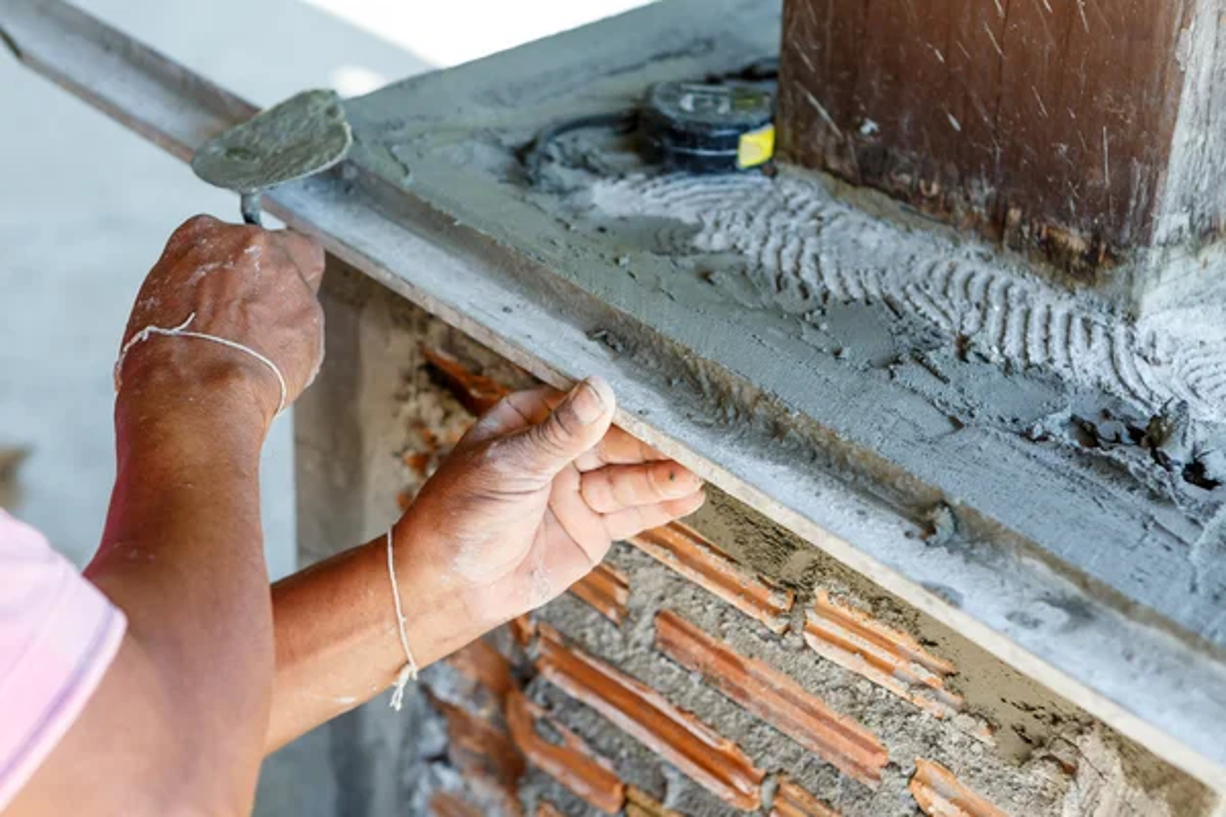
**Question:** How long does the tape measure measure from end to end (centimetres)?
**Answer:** 6.8 centimetres

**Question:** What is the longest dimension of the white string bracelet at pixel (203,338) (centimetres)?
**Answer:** 7.2 centimetres

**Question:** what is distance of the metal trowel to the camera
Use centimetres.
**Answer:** 103.9 centimetres

